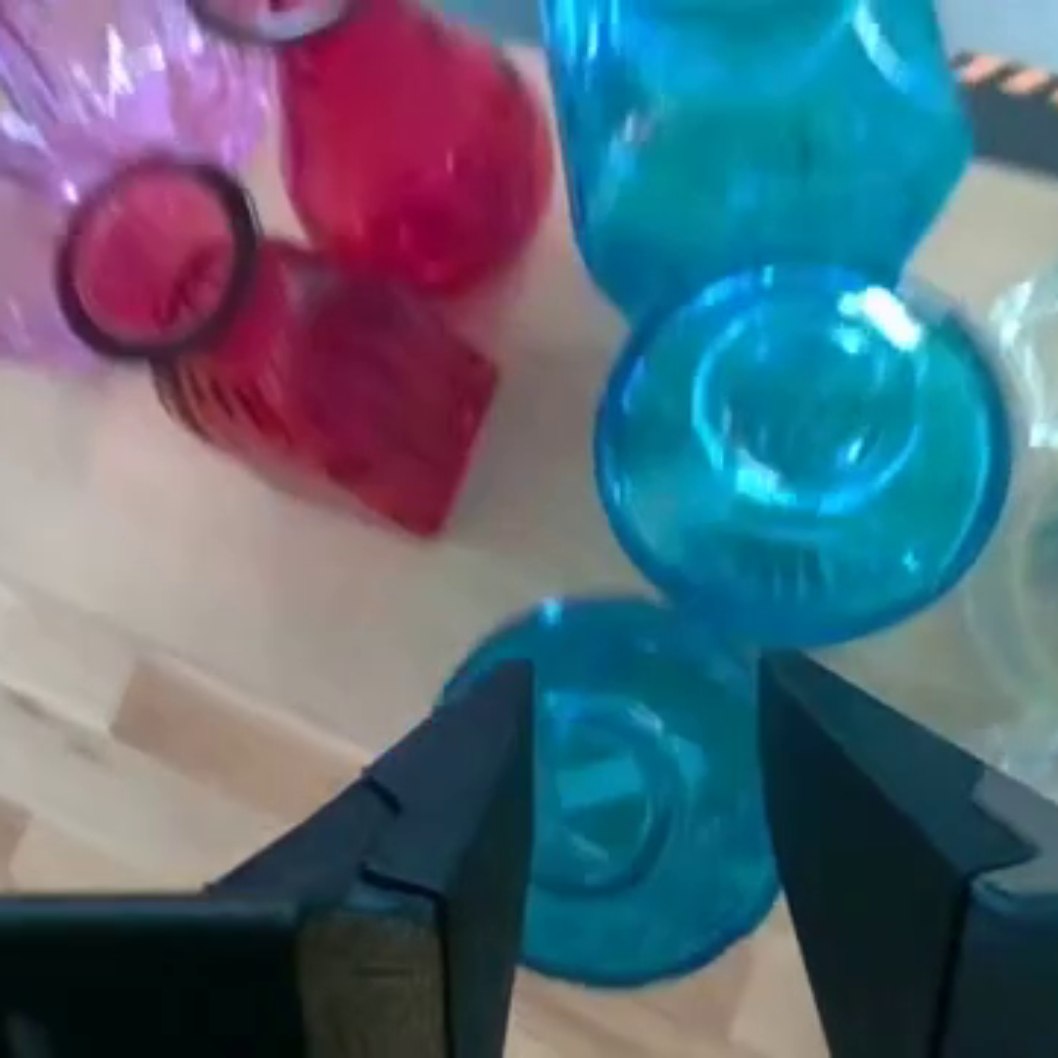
To grasp the red vase at [318, 377], what opening width is needed?
A: 1 inch B: 2 inches C: 4 inches
Answer: B: 2 inches
Estimate the distance from the camera to the red vase at [318, 377].
A: 11 inches B: 7 inches
Answer: B: 7 inches
depth from camera for the blue vase at [762, 127]
A: 1 inch B: 13 inches C: 3 inches D: 6 inches
Answer: D: 6 inches
